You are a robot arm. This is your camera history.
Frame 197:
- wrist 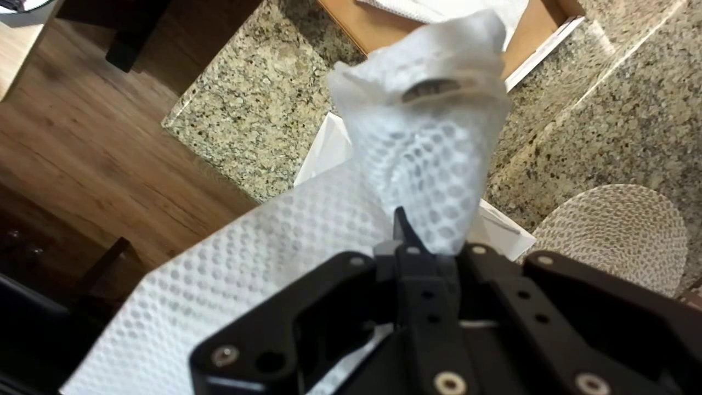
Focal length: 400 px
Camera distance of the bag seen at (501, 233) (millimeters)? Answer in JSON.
{"value_mm": 488}
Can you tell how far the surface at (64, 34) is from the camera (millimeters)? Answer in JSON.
{"value_mm": 1295}
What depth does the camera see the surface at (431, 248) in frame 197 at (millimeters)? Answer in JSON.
{"value_mm": 135}
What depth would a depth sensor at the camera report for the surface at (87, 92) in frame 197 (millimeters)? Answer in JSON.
{"value_mm": 1358}
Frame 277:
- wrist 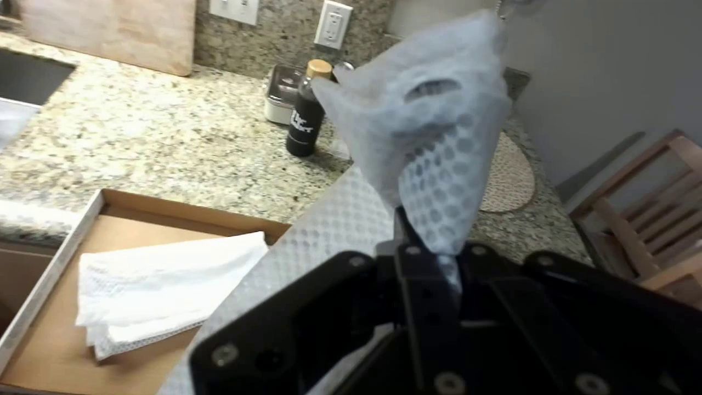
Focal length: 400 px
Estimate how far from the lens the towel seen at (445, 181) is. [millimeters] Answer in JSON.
{"value_mm": 129}
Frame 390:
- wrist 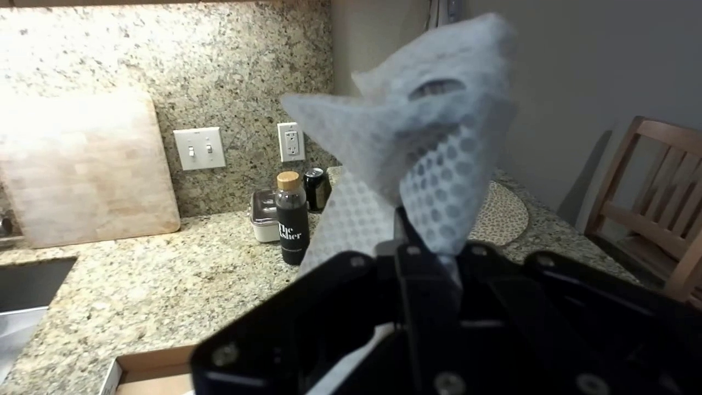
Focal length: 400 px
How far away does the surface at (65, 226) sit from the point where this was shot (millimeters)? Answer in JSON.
{"value_mm": 1069}
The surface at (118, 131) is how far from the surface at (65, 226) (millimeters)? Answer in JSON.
{"value_mm": 307}
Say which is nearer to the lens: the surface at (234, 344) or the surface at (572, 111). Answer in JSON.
{"value": "surface at (234, 344)"}
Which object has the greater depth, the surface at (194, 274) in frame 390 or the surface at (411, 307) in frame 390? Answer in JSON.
{"value": "surface at (194, 274) in frame 390"}
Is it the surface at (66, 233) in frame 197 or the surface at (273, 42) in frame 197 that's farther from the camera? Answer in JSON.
{"value": "surface at (66, 233) in frame 197"}
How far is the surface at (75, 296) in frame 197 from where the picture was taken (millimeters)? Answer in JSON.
{"value_mm": 1211}
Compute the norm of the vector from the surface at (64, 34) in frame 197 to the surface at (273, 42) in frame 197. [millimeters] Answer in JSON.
{"value_mm": 1053}
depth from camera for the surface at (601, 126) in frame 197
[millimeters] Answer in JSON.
{"value_mm": 682}
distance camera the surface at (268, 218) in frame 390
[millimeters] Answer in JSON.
{"value_mm": 1060}
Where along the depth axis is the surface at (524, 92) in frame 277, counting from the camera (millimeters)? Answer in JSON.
{"value_mm": 1201}
